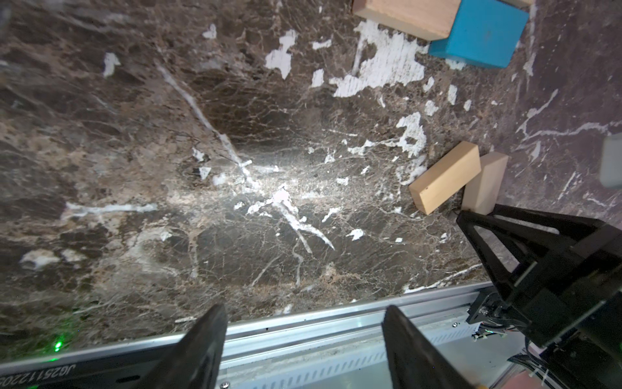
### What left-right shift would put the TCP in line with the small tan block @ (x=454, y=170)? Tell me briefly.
From here, 13 cm right.

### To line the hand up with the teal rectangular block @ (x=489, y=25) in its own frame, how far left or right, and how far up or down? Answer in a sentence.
It's 11 cm right and 11 cm up in the gripper's frame.

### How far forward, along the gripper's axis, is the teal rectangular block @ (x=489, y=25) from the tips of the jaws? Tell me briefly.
10 cm more.

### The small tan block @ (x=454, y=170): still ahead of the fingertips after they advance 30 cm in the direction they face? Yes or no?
No

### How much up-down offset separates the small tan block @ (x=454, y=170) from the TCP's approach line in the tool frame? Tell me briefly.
About 2 cm up.

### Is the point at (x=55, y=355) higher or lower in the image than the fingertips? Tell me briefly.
In the image, the point at (x=55, y=355) appears lower than the fingertips.

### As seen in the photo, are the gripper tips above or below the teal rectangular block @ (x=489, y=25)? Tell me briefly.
In the photo, the gripper tips are below the teal rectangular block @ (x=489, y=25).

